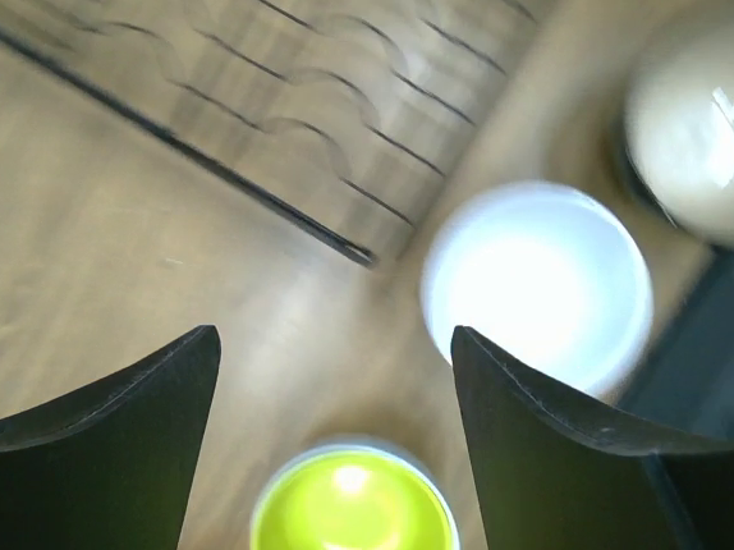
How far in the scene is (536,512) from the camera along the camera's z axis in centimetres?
8.1

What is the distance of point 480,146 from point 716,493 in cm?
30.3

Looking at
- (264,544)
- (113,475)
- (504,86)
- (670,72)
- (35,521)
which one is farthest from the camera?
(504,86)

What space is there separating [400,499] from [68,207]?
0.305m

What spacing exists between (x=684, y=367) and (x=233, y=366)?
301mm

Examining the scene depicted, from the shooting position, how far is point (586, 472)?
2.48 inches

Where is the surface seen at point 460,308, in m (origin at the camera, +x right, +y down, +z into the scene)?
(0.055, 0.020, 0.294)

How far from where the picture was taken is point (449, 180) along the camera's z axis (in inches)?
12.97

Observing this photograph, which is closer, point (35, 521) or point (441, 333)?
point (35, 521)

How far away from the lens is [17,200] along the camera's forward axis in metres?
0.350

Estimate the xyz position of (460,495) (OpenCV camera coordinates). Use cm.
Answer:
(6.4, 15.1, 34.3)

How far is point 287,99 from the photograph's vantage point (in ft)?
1.090

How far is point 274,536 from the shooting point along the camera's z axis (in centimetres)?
29.8

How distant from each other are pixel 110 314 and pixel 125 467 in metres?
0.298

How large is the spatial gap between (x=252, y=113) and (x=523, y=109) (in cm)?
17.8

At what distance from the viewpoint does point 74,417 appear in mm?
80

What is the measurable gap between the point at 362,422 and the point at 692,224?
230mm

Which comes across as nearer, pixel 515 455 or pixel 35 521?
pixel 35 521

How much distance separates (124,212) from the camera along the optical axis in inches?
13.61

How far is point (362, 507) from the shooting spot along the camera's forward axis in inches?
12.90

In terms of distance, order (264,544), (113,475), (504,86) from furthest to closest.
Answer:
(504,86) → (264,544) → (113,475)

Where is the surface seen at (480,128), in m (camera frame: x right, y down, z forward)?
(0.073, -0.095, 0.326)

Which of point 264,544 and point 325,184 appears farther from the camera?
point 325,184
